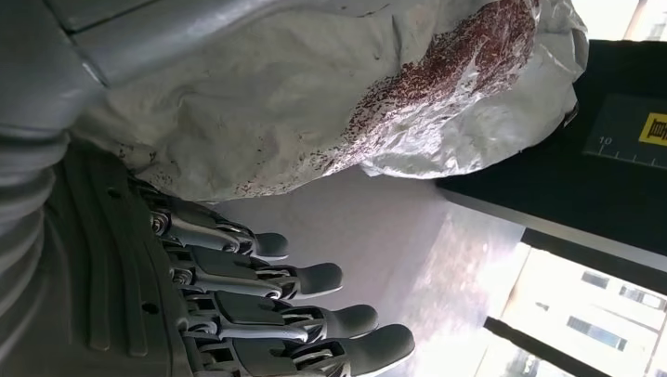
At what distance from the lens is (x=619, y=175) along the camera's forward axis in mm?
249

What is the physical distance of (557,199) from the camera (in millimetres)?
262

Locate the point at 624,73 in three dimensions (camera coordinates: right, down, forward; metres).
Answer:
(0.193, -0.076, 0.266)

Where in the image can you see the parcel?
[380,80]

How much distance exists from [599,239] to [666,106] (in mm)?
92

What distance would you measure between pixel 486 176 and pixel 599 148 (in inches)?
2.81

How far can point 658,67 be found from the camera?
0.845 feet

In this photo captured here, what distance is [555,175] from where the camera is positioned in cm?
26.8

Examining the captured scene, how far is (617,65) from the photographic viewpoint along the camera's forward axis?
27.1cm

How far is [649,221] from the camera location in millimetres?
234

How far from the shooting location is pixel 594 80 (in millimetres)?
275

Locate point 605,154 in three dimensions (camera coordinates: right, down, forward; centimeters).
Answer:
(17.4, -2.2, 25.7)

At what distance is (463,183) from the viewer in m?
0.30
